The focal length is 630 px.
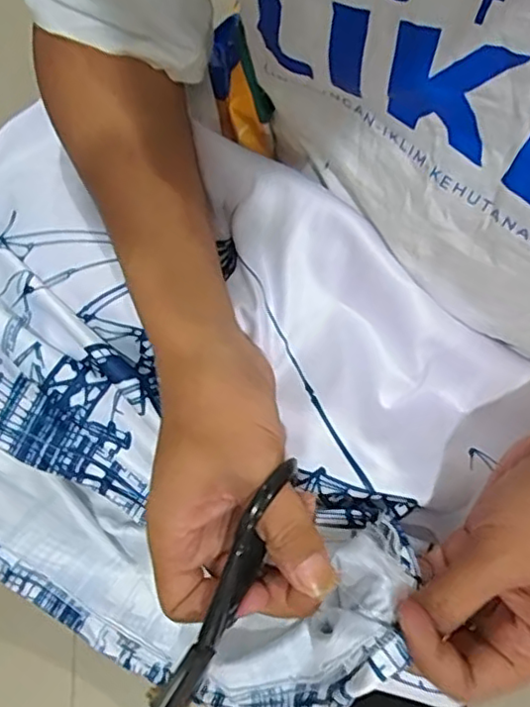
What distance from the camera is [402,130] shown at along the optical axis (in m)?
0.32

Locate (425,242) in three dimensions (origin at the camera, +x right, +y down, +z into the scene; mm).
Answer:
(86, -60, 339)

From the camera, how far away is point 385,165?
13.10 inches

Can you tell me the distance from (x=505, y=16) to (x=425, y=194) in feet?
0.32

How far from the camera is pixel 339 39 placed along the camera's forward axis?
10.91 inches

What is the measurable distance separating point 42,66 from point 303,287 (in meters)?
0.21

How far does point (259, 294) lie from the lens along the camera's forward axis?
0.38 meters

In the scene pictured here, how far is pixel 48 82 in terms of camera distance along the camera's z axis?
37.5 centimetres

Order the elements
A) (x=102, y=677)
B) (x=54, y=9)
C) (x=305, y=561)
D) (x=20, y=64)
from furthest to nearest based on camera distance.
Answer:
(x=20, y=64), (x=102, y=677), (x=54, y=9), (x=305, y=561)

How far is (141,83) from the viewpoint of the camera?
365 millimetres

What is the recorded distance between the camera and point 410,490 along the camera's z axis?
364 millimetres

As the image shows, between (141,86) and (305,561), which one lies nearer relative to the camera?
(305,561)

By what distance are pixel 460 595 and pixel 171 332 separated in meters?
0.19

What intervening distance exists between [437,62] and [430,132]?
0.141 feet

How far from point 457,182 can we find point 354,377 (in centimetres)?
12.9

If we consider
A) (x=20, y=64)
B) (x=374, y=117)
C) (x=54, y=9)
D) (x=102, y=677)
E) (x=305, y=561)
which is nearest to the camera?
(x=305, y=561)

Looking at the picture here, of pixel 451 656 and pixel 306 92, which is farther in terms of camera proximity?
pixel 306 92

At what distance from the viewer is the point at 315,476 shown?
0.37 m

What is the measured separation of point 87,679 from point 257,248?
15.31 inches

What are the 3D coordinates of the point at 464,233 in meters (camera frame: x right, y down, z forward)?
(0.101, -0.061, 0.321)

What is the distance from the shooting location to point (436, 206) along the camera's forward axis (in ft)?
1.05

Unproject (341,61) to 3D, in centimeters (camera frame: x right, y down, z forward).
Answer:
(3.5, -13.4, 29.0)

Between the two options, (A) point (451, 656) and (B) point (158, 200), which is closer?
(A) point (451, 656)
